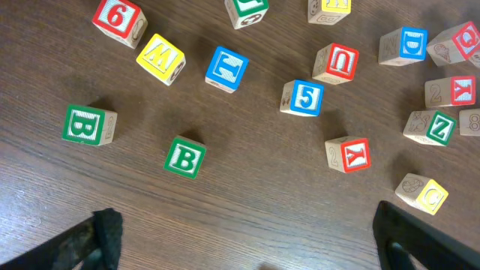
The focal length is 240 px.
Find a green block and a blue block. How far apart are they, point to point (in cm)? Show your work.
Green block: at (187, 152), depth ≈ 21.7 cm
Blue block: at (229, 64), depth ≈ 21.8 cm
Difference in the image plane ≈ 8.7 cm
Depth difference = 21.8 - 21.7 = 0.1 cm
Straight-line distance = √(difference in the image plane² + depth difference²) = √(8.7² + 0.1²) = 8.7 cm
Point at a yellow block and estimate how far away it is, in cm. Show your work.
Position in the image: (159, 59)
Edge pixels: (149, 72), (171, 43)
Size in the image = √((171 - 149)² + (72 - 43)²) = 36 px
Real size ≈ 3.1 cm
Distance = focal length · real size / size in the image = 240 · 3.1 / 36 = 20.7 cm
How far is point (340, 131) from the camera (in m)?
0.27
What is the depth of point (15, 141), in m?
0.22
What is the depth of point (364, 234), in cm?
28.4
